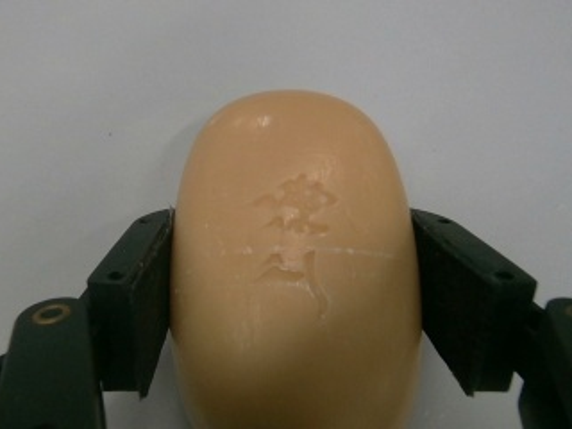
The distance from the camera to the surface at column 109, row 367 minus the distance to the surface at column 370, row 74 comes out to -2.7 inches.
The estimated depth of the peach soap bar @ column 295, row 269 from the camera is 2.9 inches.
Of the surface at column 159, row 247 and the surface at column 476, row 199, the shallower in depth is the surface at column 159, row 247.
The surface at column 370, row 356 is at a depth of 2.9 inches.
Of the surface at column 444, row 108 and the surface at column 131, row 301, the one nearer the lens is the surface at column 131, row 301.
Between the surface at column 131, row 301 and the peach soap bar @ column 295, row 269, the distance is 1.2 inches.
